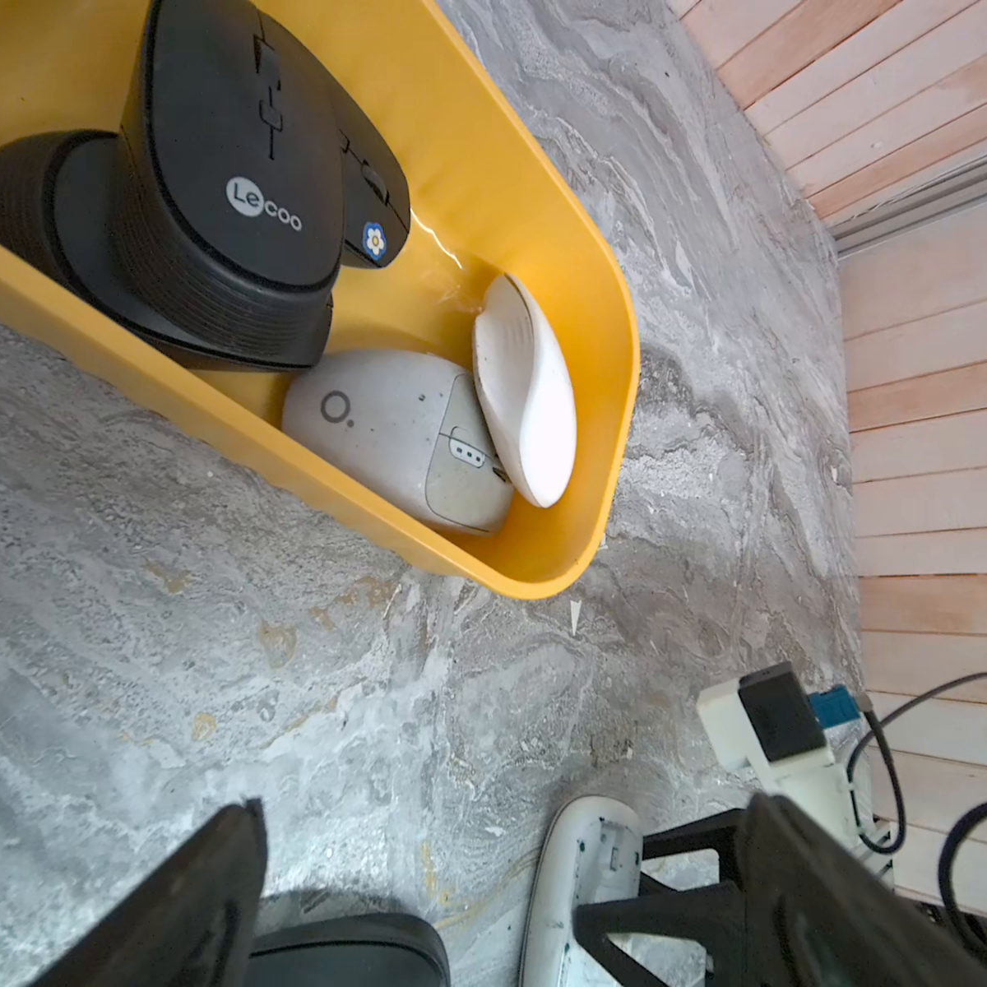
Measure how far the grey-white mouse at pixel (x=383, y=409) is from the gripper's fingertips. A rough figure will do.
141 millimeters

